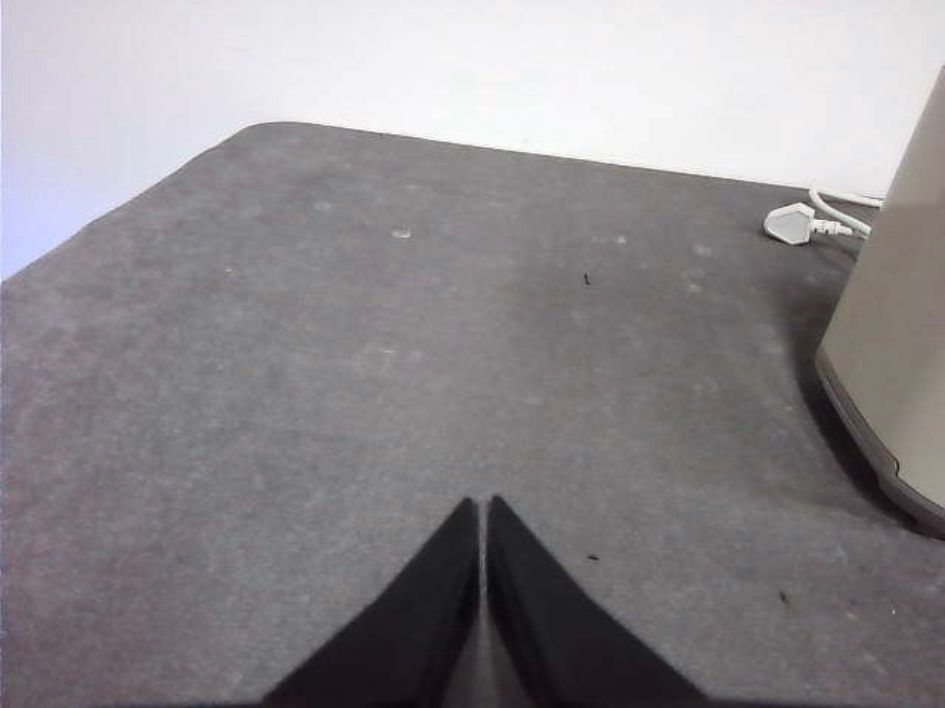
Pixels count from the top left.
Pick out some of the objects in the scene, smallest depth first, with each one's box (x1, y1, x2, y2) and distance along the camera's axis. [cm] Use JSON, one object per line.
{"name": "beige cylindrical appliance", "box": [817, 69, 945, 534], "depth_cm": 30.7}
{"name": "white power plug", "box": [763, 202, 853, 245], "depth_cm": 56.9}

